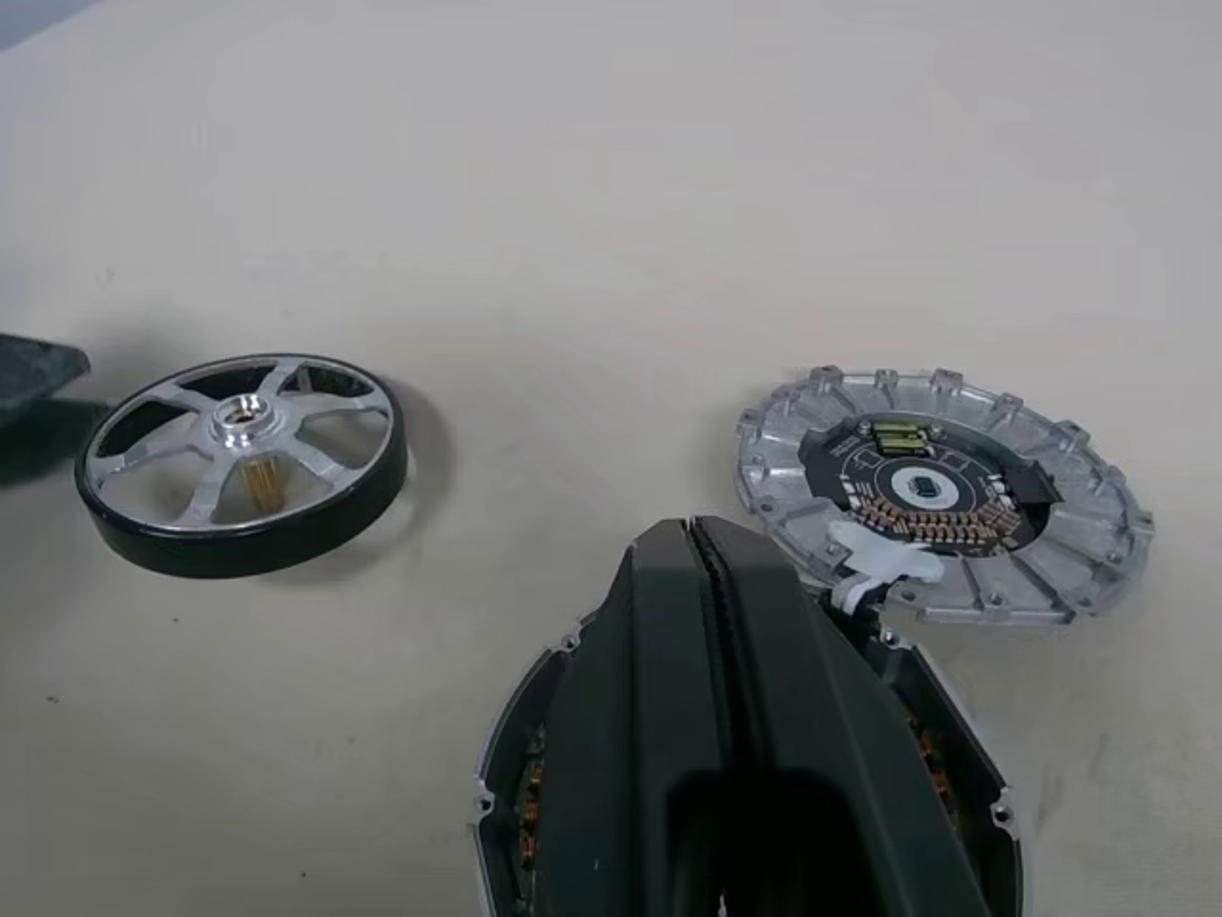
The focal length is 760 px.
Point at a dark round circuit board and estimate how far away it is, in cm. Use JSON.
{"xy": [909, 478], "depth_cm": 17.9}
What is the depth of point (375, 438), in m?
0.22
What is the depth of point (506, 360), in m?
0.24
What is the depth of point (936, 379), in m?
0.20
